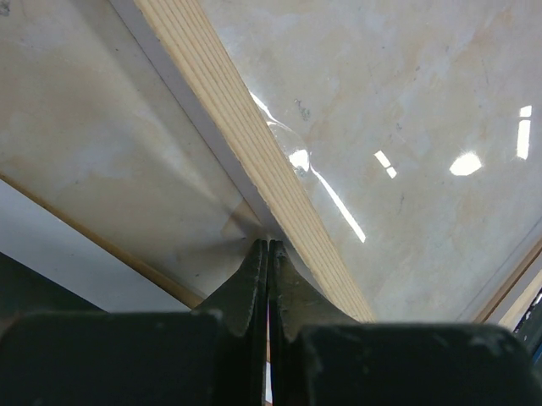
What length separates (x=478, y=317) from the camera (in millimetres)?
276

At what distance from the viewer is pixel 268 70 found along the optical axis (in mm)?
133

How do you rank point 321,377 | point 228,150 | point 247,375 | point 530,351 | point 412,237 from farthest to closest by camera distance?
point 530,351
point 412,237
point 228,150
point 247,375
point 321,377

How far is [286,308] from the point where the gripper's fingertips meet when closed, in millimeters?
69

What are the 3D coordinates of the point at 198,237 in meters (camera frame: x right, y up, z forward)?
(-0.027, -0.013, 0.136)

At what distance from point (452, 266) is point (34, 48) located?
0.800 ft

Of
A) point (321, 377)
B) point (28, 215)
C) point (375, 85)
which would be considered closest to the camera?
point (321, 377)

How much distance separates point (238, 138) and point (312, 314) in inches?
2.37

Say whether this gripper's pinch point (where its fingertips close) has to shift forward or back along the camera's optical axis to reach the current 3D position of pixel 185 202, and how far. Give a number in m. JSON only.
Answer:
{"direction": "back", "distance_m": 0.020}

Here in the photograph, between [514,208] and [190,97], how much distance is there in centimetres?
24.9

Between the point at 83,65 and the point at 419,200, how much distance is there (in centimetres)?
17.0

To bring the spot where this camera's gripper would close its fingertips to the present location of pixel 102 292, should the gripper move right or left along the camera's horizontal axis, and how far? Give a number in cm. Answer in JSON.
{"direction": "left", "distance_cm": 5.5}

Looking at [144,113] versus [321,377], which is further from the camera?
[144,113]

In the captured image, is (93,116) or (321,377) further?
(93,116)

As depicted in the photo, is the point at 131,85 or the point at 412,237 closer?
the point at 131,85

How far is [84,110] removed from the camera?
10.6 cm

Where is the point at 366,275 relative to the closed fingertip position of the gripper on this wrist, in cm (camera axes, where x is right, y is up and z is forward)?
(5.1, -1.9, 4.5)

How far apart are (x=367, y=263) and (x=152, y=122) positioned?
0.426ft

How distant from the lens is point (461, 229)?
0.755ft

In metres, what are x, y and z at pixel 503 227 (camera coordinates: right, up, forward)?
(0.165, -0.018, 0.259)

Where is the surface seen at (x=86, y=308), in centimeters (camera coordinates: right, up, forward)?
(-6.1, -3.5, 11.9)

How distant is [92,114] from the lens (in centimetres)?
10.7

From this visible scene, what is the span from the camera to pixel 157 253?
5.10 inches

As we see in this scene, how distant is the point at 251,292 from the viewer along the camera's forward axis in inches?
3.63

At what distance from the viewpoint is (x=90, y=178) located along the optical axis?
11.1 cm

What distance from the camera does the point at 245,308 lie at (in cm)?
8.1
